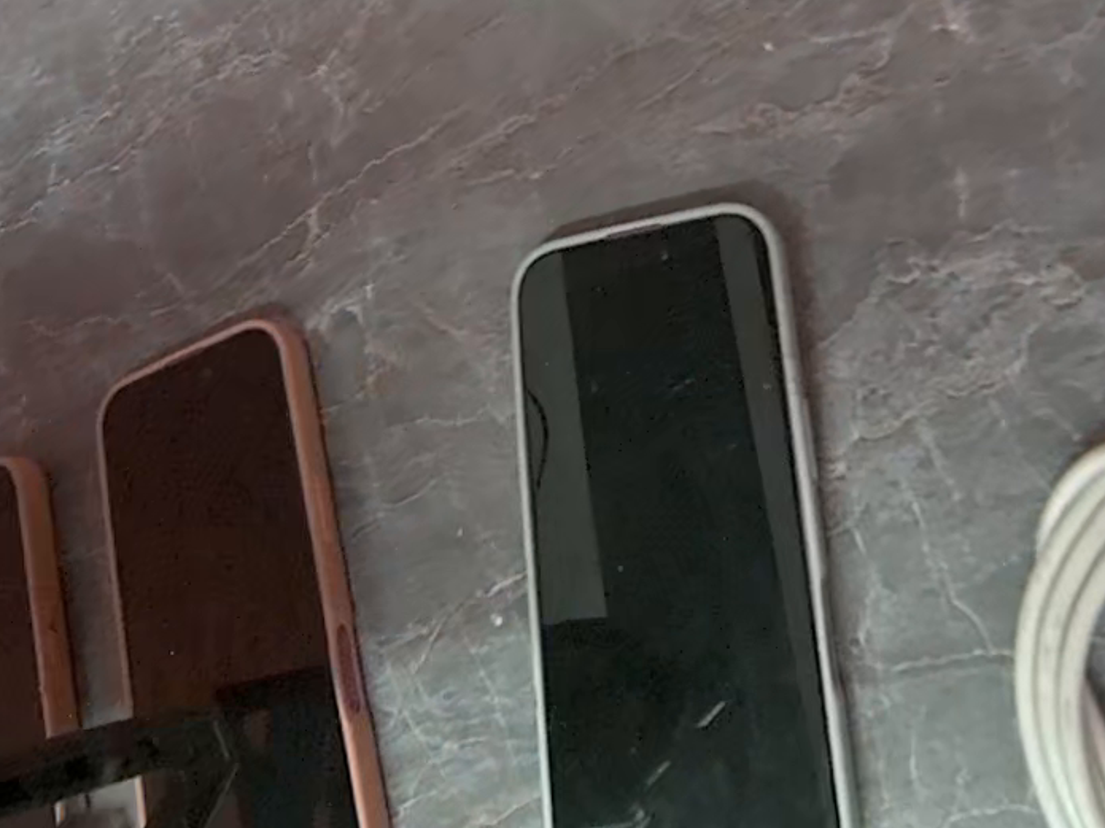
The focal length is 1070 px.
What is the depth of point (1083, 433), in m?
0.238
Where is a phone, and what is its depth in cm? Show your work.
Pixel: (690, 706)
Edge pixels: (528, 573), (821, 549)
Span in the image = sqrt((821 - 528)**2 + (573 - 549)**2) = 294 px
True span ~ 7.5 cm
Distance = focal length * true span / span in the image = 1070 * 7.5 / 294 = 27.3 cm
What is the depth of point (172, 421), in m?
0.324
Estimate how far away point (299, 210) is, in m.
0.335
